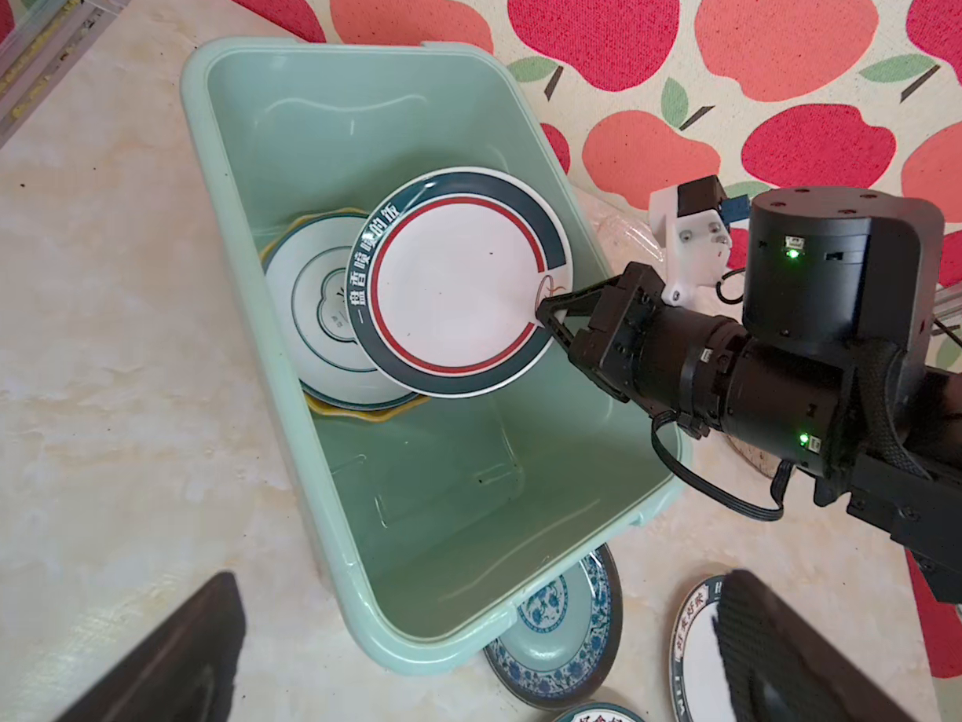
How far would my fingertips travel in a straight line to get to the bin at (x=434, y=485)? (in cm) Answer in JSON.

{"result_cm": 39.6}

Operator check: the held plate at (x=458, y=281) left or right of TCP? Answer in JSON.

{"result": "left"}

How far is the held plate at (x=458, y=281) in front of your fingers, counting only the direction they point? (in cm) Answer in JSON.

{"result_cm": 32.7}

